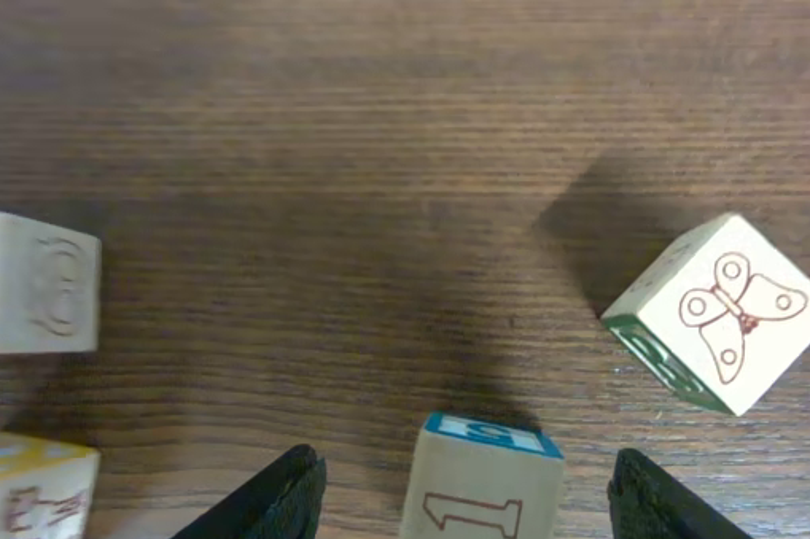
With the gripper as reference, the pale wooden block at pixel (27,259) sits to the left.
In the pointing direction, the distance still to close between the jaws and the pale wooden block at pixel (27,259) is 37 mm.
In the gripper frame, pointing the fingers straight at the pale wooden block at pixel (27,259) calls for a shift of 101 mm left and 27 mm up.
